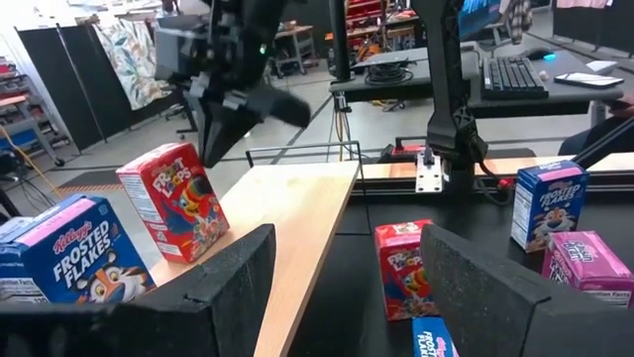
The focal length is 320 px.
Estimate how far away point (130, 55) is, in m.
4.617
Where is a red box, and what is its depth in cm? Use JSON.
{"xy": [163, 178], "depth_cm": 32.6}
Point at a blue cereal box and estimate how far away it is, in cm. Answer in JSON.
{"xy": [551, 184], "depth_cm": 42.1}
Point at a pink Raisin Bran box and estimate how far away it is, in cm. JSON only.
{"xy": [584, 267], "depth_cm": 28.5}
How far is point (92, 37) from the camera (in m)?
4.283
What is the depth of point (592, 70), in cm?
96.7
